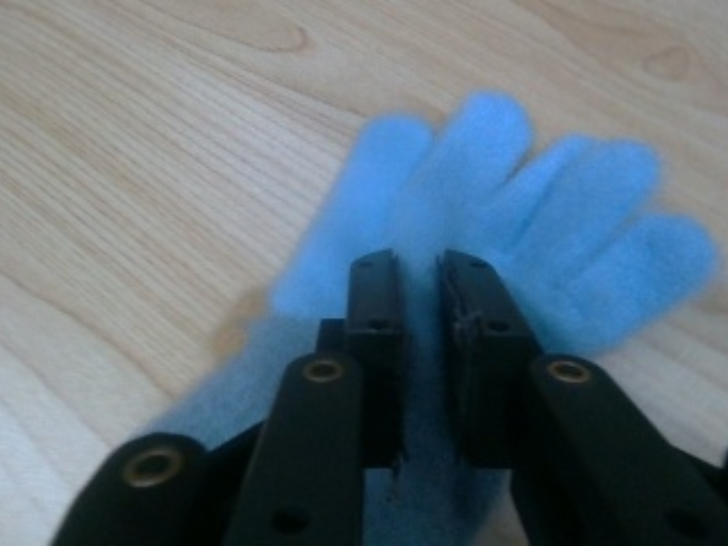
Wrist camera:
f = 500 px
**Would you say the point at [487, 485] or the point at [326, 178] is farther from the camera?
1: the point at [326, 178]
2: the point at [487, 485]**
1

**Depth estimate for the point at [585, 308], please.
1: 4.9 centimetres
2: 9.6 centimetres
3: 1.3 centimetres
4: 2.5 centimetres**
2

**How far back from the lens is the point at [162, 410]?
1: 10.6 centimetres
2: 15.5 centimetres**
1

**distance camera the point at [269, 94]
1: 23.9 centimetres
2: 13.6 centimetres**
2

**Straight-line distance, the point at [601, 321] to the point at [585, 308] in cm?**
0.4 centimetres

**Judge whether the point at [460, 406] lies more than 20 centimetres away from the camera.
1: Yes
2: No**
2

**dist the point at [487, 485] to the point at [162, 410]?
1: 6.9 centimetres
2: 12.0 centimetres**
1

